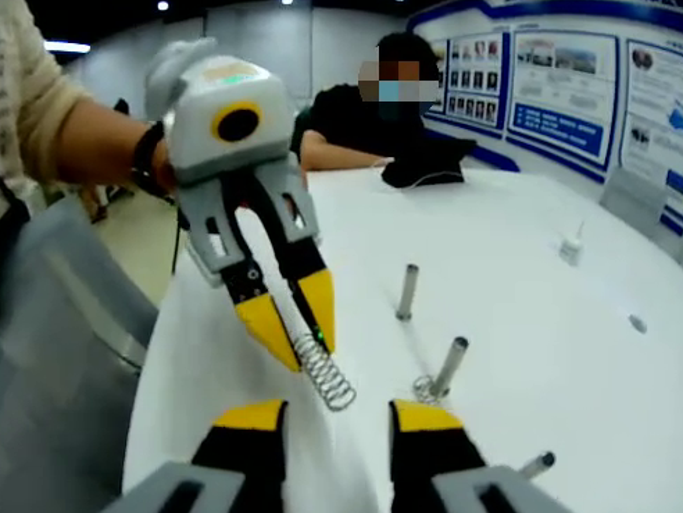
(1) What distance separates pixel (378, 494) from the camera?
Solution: ~13.6 centimetres.
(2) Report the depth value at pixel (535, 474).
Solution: ~10.0 centimetres.
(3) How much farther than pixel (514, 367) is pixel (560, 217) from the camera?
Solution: ~33.1 centimetres.
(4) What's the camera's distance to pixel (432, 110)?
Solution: ~354.3 centimetres.
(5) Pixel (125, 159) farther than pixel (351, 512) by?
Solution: ~8.3 centimetres.
